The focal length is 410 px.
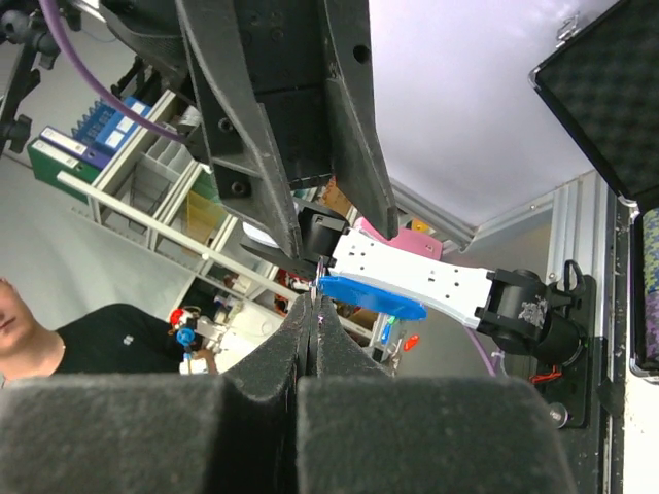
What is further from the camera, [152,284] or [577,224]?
[152,284]

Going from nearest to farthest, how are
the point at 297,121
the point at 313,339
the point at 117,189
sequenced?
the point at 313,339, the point at 297,121, the point at 117,189

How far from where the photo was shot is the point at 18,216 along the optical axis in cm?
226.2

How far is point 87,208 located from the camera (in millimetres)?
2211

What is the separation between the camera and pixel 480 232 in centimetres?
82.6

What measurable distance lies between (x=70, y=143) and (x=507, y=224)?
1996 mm

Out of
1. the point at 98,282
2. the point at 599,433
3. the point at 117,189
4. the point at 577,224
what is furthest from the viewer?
the point at 98,282

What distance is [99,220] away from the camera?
6.988 feet

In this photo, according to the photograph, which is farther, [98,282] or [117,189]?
[98,282]

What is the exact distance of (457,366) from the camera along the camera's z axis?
0.69m

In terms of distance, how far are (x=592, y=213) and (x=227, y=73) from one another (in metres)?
0.61

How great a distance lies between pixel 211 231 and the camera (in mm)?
2117

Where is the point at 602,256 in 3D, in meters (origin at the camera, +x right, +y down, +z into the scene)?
(0.368, 0.010, 0.544)

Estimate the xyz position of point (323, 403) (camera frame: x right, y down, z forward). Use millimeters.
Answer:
(-1, 12, 32)

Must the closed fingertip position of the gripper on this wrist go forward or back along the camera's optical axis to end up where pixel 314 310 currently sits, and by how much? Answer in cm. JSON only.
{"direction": "back", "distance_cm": 2.5}

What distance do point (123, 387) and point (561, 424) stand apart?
1.816 feet

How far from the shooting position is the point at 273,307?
97.36 inches

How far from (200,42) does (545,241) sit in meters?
0.64

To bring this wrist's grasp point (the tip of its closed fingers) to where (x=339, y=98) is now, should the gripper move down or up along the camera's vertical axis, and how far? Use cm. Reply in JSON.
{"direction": "up", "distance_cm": 8.5}

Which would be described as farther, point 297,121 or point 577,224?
point 577,224

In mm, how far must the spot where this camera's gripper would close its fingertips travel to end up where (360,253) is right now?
368

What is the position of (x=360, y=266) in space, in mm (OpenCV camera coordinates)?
(36, 21, 508)

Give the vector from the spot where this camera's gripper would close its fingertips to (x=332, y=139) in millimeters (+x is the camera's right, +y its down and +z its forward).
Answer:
(6, -75, 54)

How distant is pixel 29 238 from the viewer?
7.423 ft

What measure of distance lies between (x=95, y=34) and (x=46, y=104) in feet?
1.74

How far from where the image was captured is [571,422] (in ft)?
1.50

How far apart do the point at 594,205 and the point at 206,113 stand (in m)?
0.61
